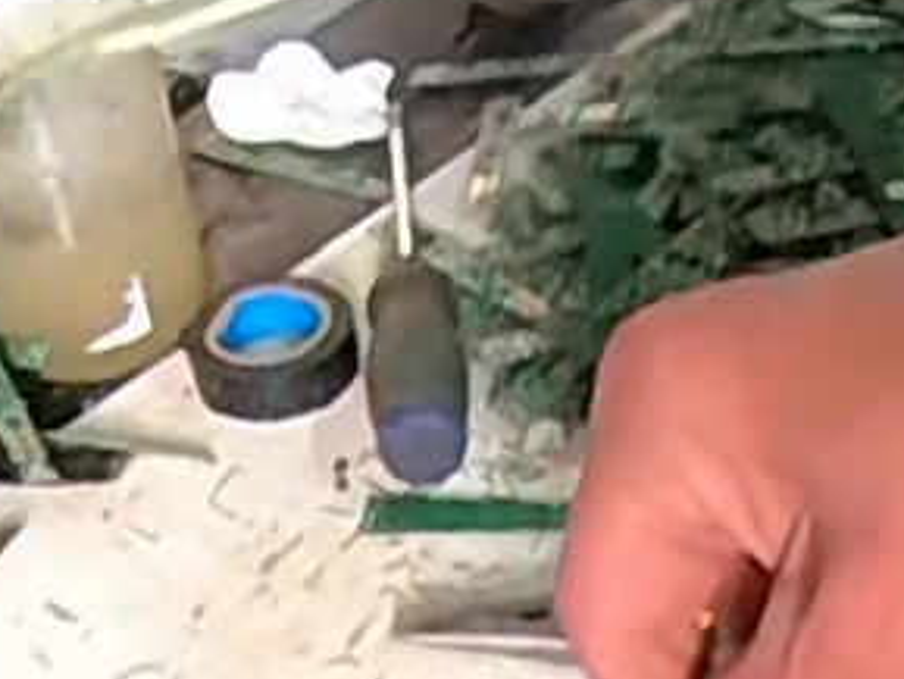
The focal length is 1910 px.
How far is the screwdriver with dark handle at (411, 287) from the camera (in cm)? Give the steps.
Edge pixels: (395, 95), (438, 484)
Physical span ≈ 12.8 cm
Apparent span = √((438 - 395)² + (484 - 95)²) = 391 px
Distance = focal length · physical span / apparent span = 1910 · 12.8 / 391 = 62.5 cm
